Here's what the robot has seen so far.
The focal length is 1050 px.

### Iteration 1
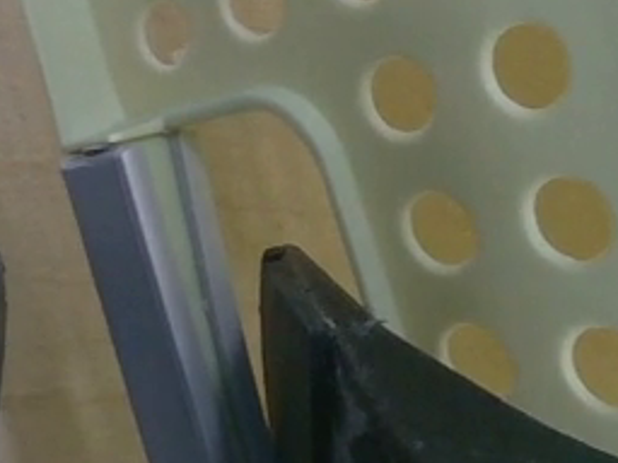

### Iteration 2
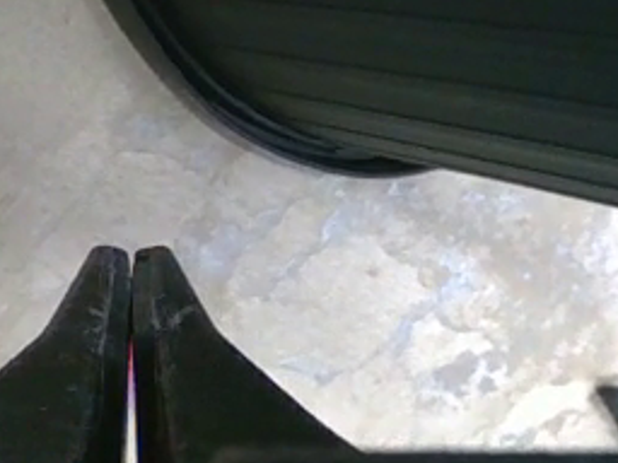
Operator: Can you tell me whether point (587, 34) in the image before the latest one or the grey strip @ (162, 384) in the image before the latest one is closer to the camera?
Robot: Point (587, 34) in the image before the latest one
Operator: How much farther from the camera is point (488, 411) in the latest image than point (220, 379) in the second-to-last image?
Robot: 27.9cm
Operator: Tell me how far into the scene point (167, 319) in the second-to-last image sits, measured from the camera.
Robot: Approx. 12.3cm
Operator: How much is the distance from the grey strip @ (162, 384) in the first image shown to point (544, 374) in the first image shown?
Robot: Approx. 4.3cm
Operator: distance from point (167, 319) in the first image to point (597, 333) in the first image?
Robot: Approx. 4.6cm
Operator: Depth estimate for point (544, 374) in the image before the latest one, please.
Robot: Approx. 11.4cm
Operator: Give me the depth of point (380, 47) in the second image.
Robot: Approx. 20.9cm
